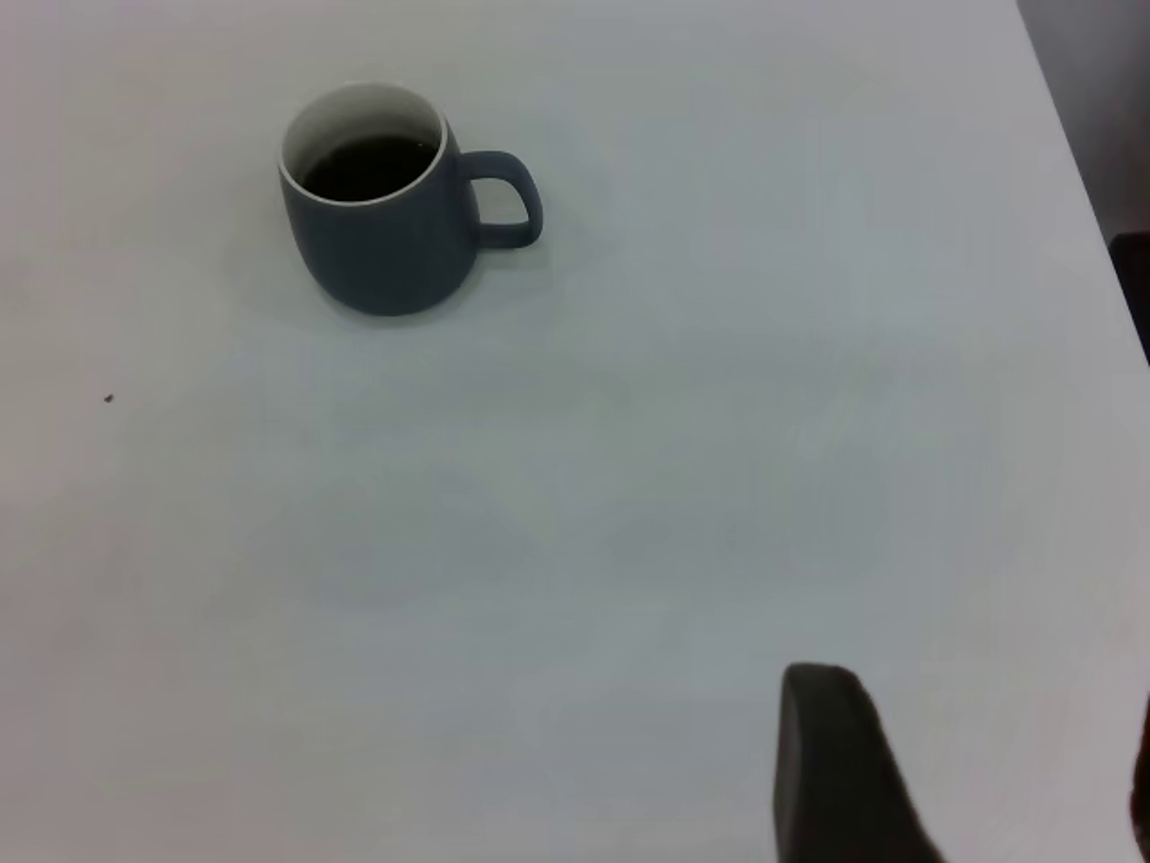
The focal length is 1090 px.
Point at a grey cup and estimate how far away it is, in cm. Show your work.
Location: (381, 225)
Edge pixels: (334, 90), (460, 285)
Size in the image = sqrt((460 - 334)^2 + (285 - 90)^2) = 232 px
Real size ≈ 11.6 cm
Depth = focal length * real size / size in the image = 1090 * 11.6 / 232 = 54.5 cm
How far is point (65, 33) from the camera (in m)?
0.69
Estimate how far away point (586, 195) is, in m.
0.61
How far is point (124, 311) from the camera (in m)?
0.58
